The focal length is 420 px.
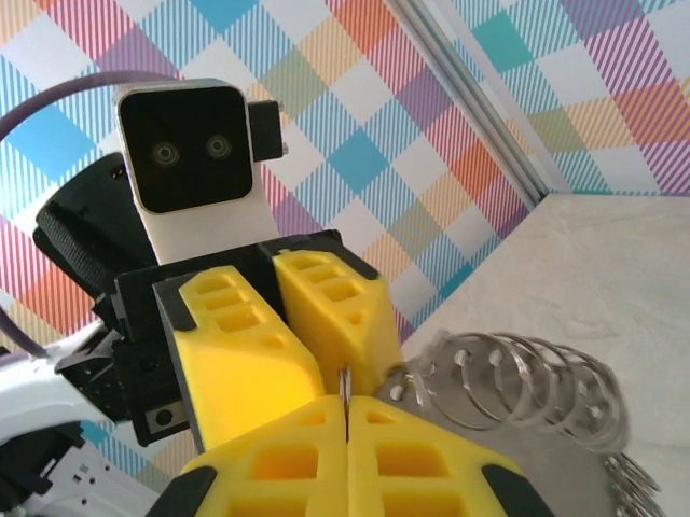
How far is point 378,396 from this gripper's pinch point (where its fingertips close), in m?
0.013

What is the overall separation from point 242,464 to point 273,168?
0.705 m

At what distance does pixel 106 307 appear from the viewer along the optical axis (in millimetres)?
239

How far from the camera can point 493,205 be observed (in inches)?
34.26

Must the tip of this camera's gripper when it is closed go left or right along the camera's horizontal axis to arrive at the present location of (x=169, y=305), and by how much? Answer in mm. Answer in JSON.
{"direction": "left", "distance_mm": 49}

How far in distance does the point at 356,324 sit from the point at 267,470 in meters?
0.047

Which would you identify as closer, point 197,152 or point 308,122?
point 197,152

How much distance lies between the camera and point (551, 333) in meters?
0.567

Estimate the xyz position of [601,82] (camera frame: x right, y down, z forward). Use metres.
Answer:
(0.361, -0.246, 0.580)

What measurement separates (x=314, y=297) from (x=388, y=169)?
27.67 inches

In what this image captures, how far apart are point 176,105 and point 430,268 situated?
75.0 cm

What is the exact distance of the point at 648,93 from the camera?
1.766 ft

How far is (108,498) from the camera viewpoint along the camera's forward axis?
1.394 feet

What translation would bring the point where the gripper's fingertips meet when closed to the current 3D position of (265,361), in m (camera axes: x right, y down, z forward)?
(-0.018, -0.013, -0.001)

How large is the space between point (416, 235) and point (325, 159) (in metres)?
0.232

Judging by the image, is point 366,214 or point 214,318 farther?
point 366,214

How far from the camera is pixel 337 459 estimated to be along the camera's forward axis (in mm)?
66

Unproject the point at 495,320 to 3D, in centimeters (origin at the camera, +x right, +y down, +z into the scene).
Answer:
(24.3, 9.5, 66.1)

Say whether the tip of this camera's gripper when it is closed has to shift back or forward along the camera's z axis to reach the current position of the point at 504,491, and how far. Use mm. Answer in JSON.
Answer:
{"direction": "back", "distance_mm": 36}

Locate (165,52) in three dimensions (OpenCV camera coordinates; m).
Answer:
(-0.276, -0.329, 0.664)

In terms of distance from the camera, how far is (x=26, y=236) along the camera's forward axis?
654mm

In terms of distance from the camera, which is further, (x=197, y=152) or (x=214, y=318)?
(x=197, y=152)

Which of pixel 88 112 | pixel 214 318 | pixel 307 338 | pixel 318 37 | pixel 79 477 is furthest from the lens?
pixel 318 37

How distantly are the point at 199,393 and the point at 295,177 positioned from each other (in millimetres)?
676

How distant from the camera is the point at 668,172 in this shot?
23.66 inches

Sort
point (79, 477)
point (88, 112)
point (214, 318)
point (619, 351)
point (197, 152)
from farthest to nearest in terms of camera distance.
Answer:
point (88, 112) → point (619, 351) → point (79, 477) → point (197, 152) → point (214, 318)

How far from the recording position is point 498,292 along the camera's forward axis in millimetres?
708
